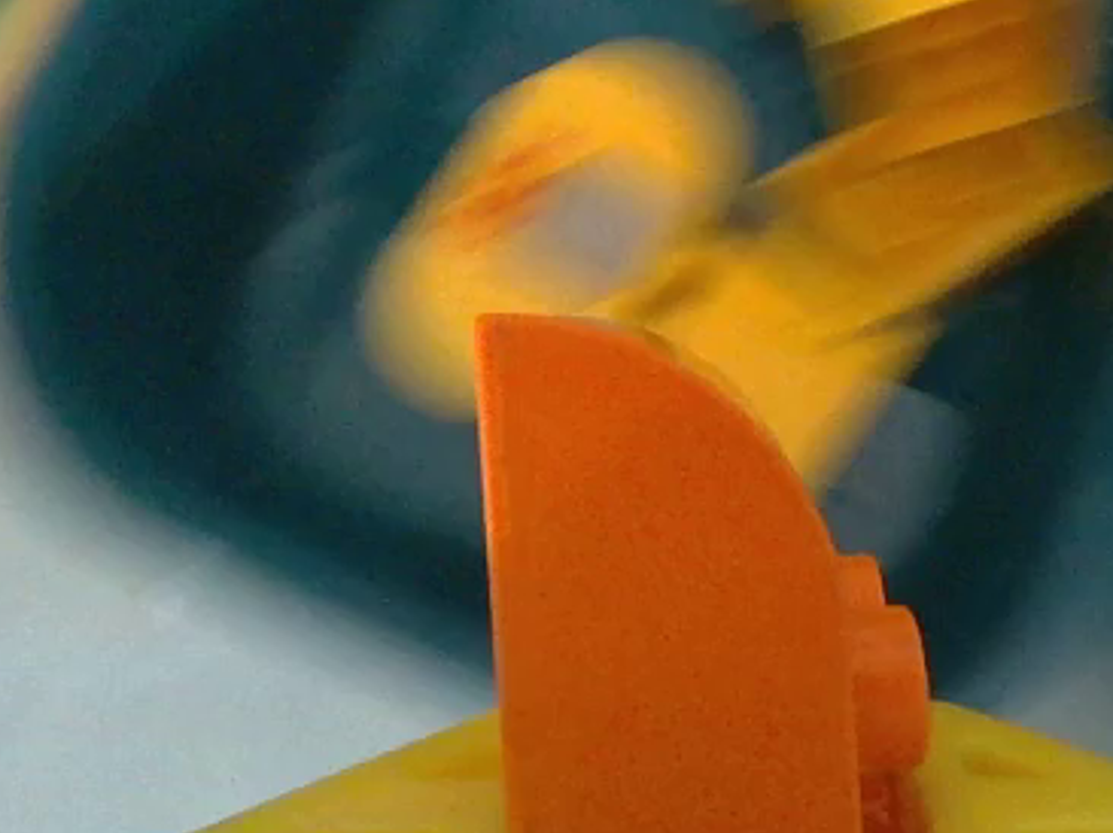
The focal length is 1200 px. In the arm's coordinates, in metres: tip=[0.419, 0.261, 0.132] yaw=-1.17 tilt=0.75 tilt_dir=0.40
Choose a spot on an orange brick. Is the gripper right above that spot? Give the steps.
Orange brick: at (655, 618)
Spot straight below the gripper: (734, 767)
Gap right in the image: about -0.004 m
Gap up in the image: about 0.010 m
Image right, in the arm's axes = (cos(yaw), sin(yaw)) = (cos(-1.17), sin(-1.17)) = (0.390, -0.921)
Image up, in the arm's axes = (-sin(yaw), cos(yaw)) = (0.921, 0.390)
Move = gap right * image right + gap up * image up = -0.004 * (0.390, -0.921) + 0.010 * (0.921, 0.390) = (0.008, 0.008) m
Goal = tip + move = (0.419, 0.261) + (0.008, 0.008) = (0.427, 0.269) m
Distance to move = sqrt(0.008^2 + 0.008^2) = 0.011 m
Lined up (within 0.02 m)? 0.011 < 0.02, so yes
